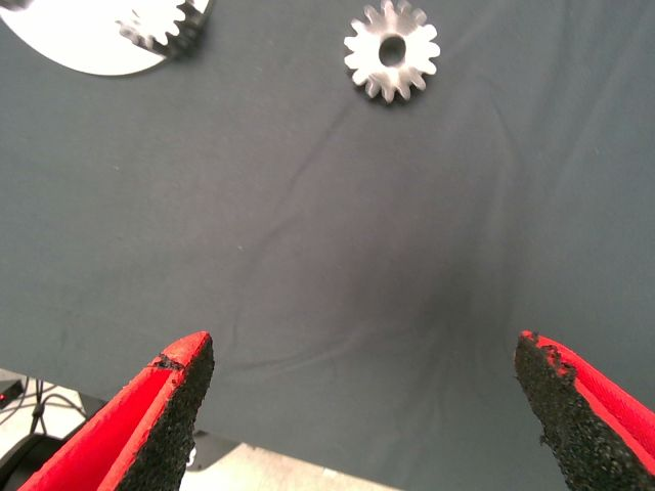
Range to pixel (492, 72)?
A. 23.9 cm
B. 12.9 cm
C. 44.4 cm
A.
Range to pixel (533, 167)?
A. 13.9 cm
B. 25.3 cm
B.
Range to pixel (314, 98)?
A. 8.6 cm
B. 24.5 cm
C. 14.5 cm
D. 5.1 cm
B.
